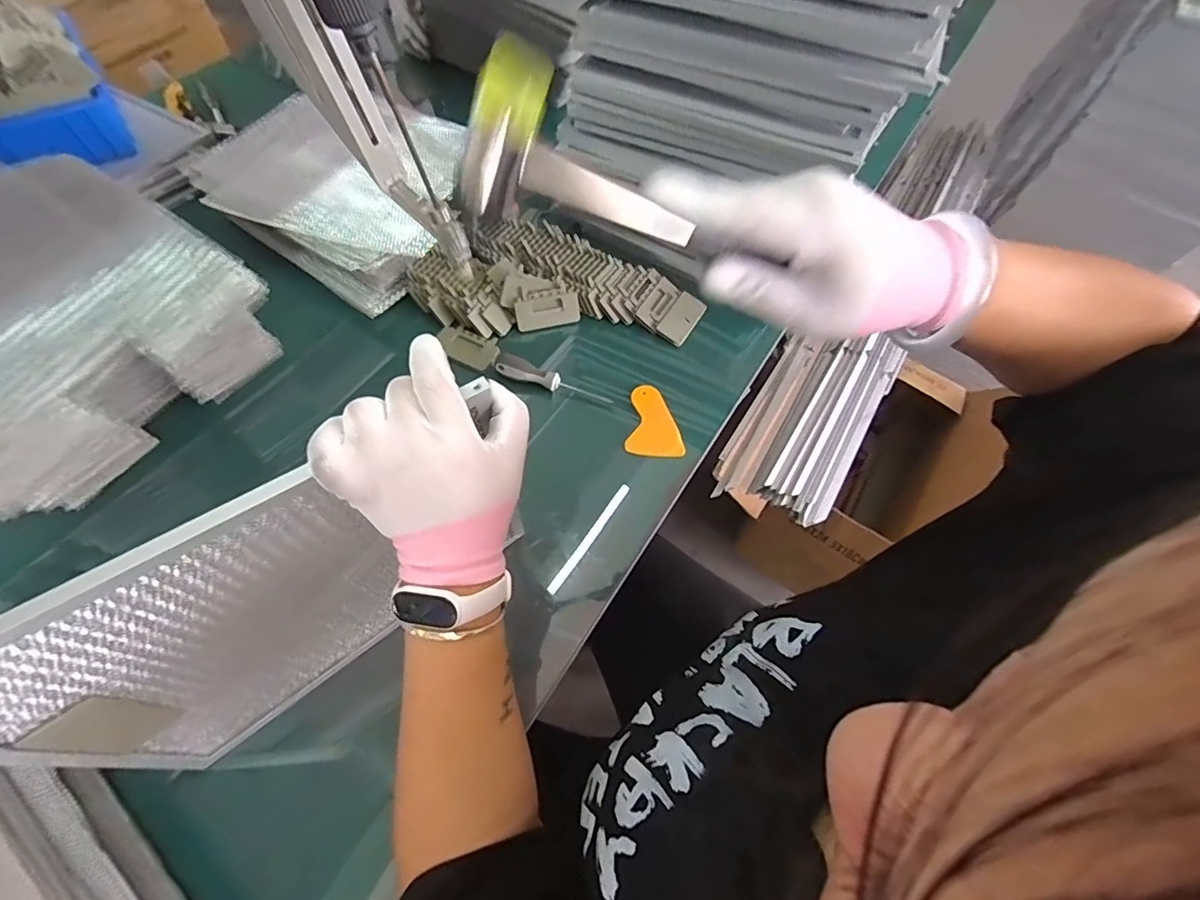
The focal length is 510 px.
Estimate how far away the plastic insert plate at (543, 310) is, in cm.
70.0
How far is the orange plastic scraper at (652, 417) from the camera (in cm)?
64.2
